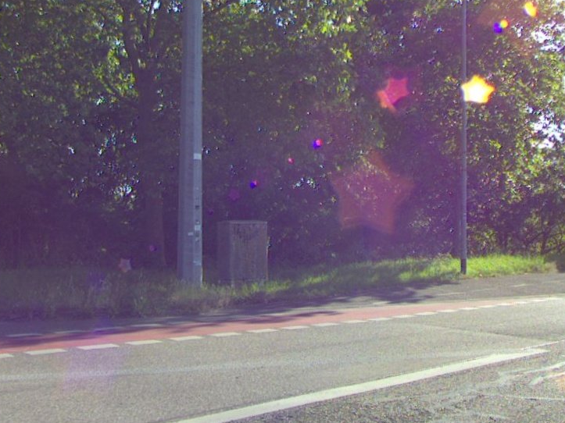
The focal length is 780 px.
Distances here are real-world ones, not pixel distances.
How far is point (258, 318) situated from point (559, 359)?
4985 mm

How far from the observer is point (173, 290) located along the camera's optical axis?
14907mm

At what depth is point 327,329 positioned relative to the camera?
1136 centimetres

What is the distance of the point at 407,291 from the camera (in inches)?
688

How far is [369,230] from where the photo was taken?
30.0 m

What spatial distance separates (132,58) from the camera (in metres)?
21.1

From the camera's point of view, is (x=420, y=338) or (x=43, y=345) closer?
(x=43, y=345)

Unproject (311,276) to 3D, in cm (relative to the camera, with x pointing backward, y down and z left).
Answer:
(-1808, 145, -61)

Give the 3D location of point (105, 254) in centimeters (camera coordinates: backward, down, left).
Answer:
(-2176, 120, 509)

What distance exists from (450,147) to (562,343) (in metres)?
19.8

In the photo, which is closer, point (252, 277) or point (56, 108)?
point (56, 108)

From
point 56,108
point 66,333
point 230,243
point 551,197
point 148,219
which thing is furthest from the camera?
point 551,197

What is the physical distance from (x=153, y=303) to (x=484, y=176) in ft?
49.3

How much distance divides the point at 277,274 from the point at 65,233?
7.72 meters

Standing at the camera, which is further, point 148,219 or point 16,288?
point 148,219

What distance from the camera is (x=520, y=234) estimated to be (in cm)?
3678

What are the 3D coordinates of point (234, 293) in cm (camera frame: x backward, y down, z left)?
(-1550, 159, 99)

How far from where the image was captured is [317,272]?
64.0 ft

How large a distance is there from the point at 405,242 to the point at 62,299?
16214mm

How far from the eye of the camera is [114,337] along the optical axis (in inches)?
401

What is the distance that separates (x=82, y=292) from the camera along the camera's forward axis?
14.1 meters

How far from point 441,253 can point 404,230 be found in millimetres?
2729

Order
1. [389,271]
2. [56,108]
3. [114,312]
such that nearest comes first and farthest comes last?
[114,312] < [56,108] < [389,271]
